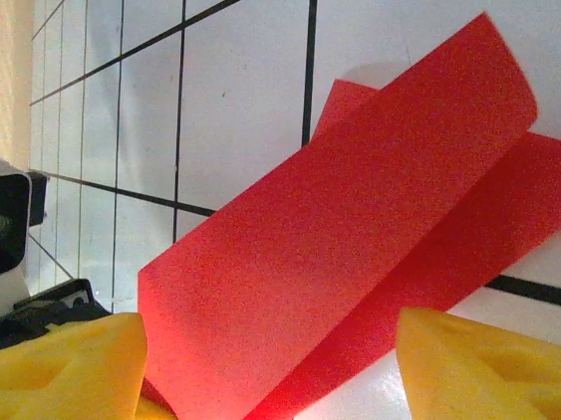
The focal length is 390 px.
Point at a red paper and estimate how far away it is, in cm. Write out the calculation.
Pixel: (394, 145)
Endpoints: (147, 378), (525, 82)
Size in the image = sqrt((525 - 147)^2 + (378 - 82)^2) = 480 px
True size: about 13.5 cm
Distance = focal length * true size / size in the image = 390 * 13.5 / 480 = 11.0 cm
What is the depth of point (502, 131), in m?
0.091
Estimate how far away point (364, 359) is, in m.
0.120
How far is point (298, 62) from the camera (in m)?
0.146
